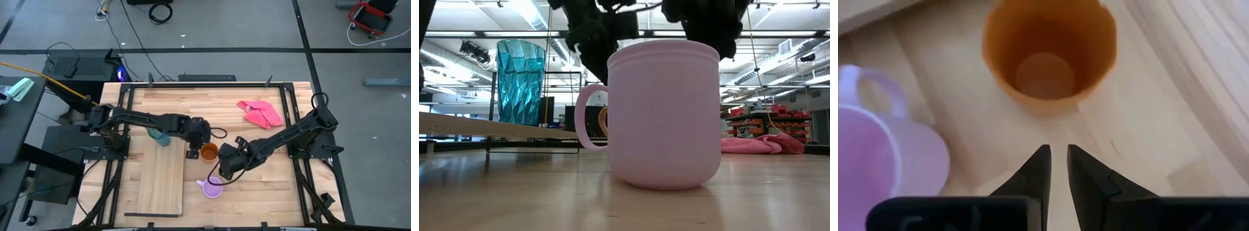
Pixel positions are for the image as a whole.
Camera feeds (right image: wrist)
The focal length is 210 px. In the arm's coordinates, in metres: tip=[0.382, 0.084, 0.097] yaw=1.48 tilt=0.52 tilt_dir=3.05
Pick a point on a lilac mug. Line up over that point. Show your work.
Lilac mug: pixel (882, 154)
Going straight down, the gripper lands at: (1051, 152)
Gap right in the picture ≈ -0.166 m
Gap up in the picture ≈ -0.003 m
Picture right, in the arm's axes = (cos(yaw), sin(yaw)) = (cos(1.48), sin(1.48)) = (0.091, 0.996)
Picture up, in the arm's axes = (-sin(yaw), cos(yaw)) = (-0.996, 0.091)
Move = gap right * picture right + gap up * picture up = -0.166 * (0.091, 0.996) + (-0.003) * (-0.996, 0.091) = (-0.012, -0.166) m
Target = tip + move = (0.382, 0.084) + (-0.012, -0.166) = (0.370, -0.082) m
Distance to move = sqrt((-0.012)^2 + (-0.166)^2) = 0.166 m
Lined up before moving (within 0.02 m)? 0.166 >= 0.02, so no
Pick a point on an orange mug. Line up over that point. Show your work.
Orange mug: pixel (1050, 54)
Going straight down, the gripper lands at: (1051, 152)
Gap right in the picture ≈ -0.002 m
Gap up in the picture ≈ 0.106 m
Picture right, in the arm's axes = (cos(yaw), sin(yaw)) = (cos(1.48), sin(1.48)) = (0.091, 0.996)
Picture up, in the arm's axes = (-sin(yaw), cos(yaw)) = (-0.996, 0.091)
Move = gap right * picture right + gap up * picture up = -0.002 * (0.091, 0.996) + 0.106 * (-0.996, 0.091) = (-0.106, 0.008) m
Target = tip + move = (0.382, 0.084) + (-0.106, 0.008) = (0.276, 0.092) m
Distance to move = sqrt((-0.106)^2 + 0.008^2) = 0.106 m
Lined up before moving (within 0.02 m)? 0.106 >= 0.02, so no
